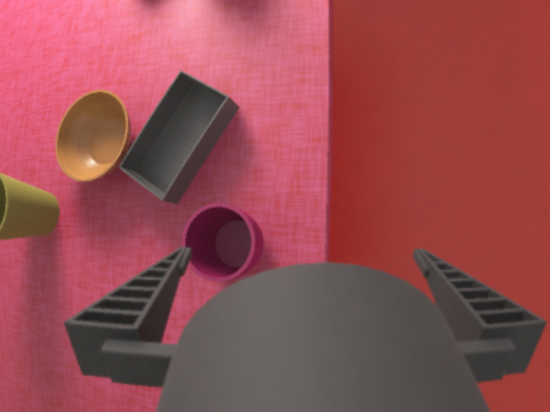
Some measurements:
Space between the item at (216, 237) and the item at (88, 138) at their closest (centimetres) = 12.6
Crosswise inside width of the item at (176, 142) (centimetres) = 6.8
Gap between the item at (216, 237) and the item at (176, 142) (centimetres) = 5.0
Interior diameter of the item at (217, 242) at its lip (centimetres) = 6.6
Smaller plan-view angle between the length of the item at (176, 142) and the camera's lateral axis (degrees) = 56
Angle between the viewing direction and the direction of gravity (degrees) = 15
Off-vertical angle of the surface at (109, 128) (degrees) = 89
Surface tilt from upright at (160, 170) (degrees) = 90
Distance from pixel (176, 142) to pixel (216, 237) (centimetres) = 12.3
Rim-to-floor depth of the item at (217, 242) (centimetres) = 5.9
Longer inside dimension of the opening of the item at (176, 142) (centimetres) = 12.7
